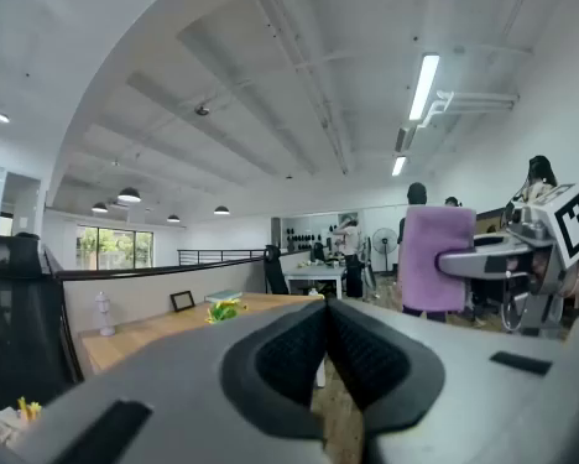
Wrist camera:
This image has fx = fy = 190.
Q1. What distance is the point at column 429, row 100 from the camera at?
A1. Approx. 168.5 cm

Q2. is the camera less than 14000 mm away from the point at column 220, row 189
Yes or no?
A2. Yes

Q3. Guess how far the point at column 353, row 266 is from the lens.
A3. Approx. 277.4 cm

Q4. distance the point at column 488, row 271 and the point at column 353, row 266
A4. Approx. 281.2 cm

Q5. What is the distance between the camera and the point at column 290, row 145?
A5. Approx. 443.3 cm

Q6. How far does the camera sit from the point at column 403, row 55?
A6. Approx. 149.4 cm

